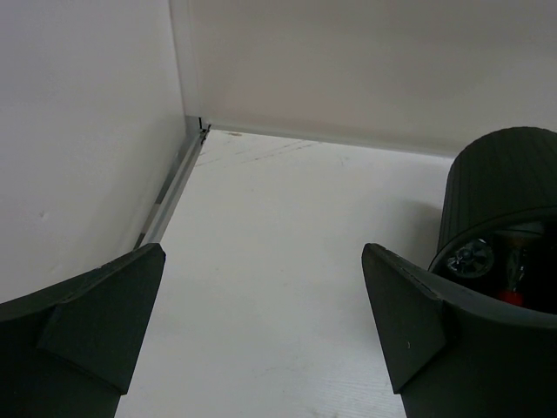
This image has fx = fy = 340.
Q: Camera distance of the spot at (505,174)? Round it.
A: about 39 centimeters
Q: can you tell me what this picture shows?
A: two black gripper fingers are over a mostly bare white surface with pale walls around it, and a dark ribbed rounded object with some things inside sits on the right.
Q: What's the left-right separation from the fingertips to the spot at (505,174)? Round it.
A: 26 centimeters to the right
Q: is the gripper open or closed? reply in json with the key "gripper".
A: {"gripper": "open"}
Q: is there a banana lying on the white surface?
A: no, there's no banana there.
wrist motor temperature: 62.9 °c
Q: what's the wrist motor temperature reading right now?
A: 62.9 °c
